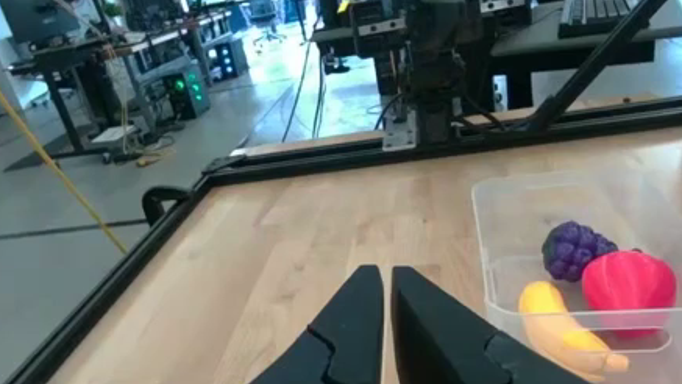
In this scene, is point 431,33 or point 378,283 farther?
point 431,33

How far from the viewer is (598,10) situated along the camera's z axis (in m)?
1.046

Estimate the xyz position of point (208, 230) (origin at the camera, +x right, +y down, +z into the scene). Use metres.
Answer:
(-0.173, 0.050, 0.660)

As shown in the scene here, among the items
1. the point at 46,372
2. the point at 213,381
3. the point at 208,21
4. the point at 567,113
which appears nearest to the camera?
the point at 213,381

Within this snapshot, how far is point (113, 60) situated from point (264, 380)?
4.757m

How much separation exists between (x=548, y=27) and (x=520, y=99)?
185mm

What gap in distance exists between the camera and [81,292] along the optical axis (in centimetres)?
232.5

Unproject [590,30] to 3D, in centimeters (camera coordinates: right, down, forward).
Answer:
(47.1, -30.4, 95.3)

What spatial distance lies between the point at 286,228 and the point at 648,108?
539mm

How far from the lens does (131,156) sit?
4.152 meters

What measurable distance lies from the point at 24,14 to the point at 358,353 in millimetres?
4793

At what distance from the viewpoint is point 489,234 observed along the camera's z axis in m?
0.480

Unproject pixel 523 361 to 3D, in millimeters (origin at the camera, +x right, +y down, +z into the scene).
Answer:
(24, 22, 65)

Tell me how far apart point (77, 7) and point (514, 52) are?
4.360 metres

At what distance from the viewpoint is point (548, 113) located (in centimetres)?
70.4

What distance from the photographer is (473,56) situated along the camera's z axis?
3.398 feet

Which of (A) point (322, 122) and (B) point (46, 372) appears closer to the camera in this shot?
(B) point (46, 372)

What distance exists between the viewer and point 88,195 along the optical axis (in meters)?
3.512

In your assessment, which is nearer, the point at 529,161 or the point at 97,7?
the point at 529,161

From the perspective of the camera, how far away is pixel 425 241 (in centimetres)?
53.1

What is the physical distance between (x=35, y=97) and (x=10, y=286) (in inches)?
141.35

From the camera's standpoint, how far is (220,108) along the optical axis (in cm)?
500.5

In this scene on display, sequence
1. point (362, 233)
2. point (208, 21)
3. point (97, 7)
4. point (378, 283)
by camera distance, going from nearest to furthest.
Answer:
1. point (378, 283)
2. point (362, 233)
3. point (97, 7)
4. point (208, 21)
